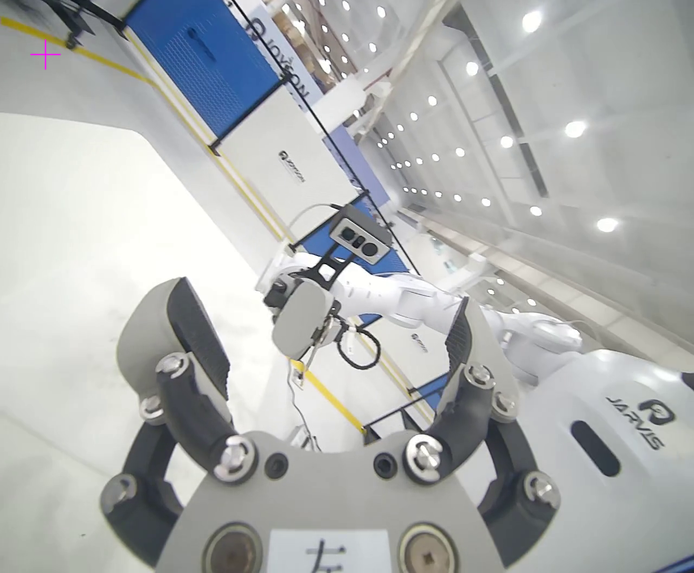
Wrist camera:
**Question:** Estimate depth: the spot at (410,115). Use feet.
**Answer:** 23.1 feet

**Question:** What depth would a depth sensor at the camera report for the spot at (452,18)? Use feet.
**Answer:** 16.0 feet

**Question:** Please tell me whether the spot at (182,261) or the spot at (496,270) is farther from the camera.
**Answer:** The spot at (496,270)

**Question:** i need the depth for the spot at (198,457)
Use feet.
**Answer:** 0.2 feet

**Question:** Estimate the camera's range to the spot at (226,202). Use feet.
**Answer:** 7.8 feet

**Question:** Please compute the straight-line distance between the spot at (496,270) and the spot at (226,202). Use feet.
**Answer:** 24.0 feet

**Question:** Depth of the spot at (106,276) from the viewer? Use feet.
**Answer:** 1.1 feet

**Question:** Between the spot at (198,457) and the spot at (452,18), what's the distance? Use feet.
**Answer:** 25.3 feet

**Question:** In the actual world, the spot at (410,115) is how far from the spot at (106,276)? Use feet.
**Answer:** 27.9 feet

